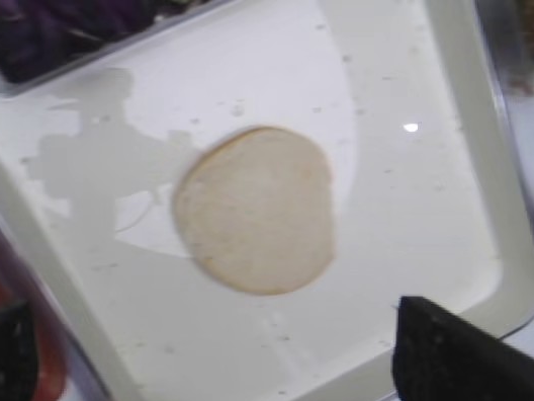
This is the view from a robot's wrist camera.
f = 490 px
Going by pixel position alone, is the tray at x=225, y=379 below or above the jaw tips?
Below.
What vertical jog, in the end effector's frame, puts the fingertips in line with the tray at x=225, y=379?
Down: 12.1 centimeters.
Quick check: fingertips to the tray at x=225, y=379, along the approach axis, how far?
Approximately 13.2 centimeters.
